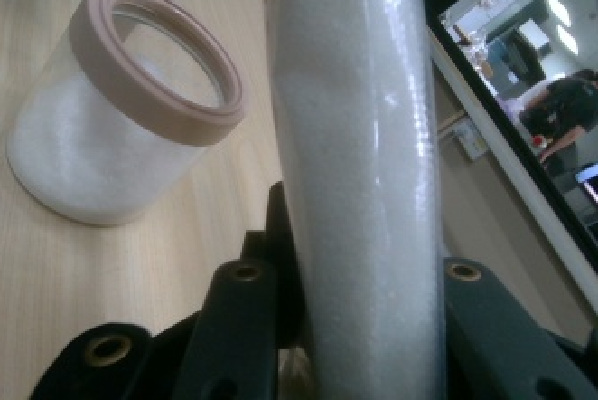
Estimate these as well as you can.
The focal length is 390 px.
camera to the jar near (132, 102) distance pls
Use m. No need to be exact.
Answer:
0.15
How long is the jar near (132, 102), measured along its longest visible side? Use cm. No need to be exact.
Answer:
11
